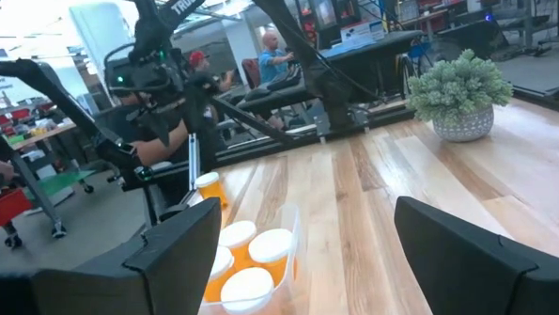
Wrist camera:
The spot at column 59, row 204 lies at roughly 161.4 in from the camera.
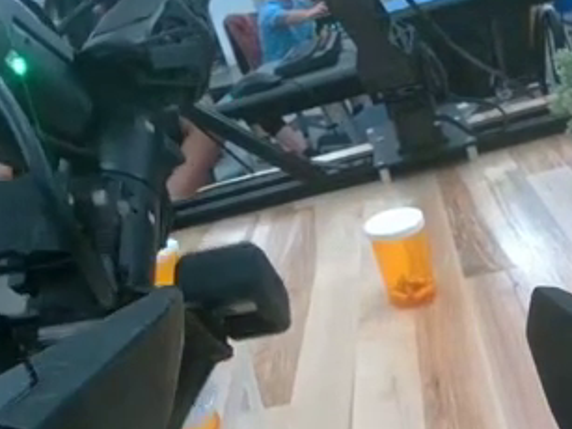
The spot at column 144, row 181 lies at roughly 12.4 in from the camera.
